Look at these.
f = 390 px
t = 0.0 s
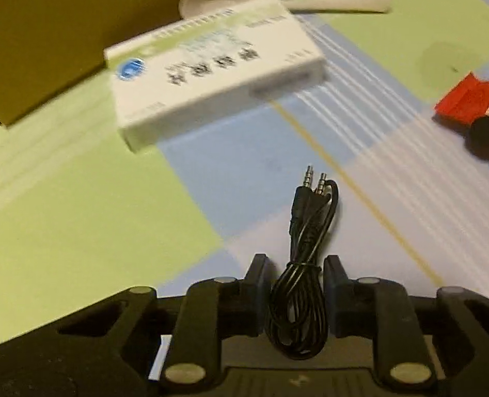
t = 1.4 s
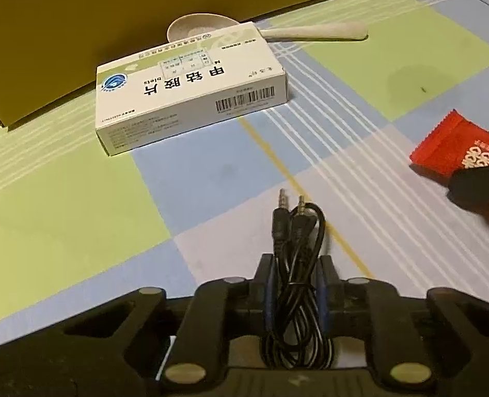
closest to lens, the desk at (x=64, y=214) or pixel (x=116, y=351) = Pixel (x=116, y=351)
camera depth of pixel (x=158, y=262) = 0.191 metres
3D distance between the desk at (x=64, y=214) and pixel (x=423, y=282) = 0.201 metres
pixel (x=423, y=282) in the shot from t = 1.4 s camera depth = 0.166 metres
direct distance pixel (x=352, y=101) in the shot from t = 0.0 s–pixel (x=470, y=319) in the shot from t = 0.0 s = 0.171 metres
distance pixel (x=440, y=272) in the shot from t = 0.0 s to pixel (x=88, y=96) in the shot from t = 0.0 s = 0.238 metres
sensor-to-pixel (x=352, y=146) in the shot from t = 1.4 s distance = 0.219 metres
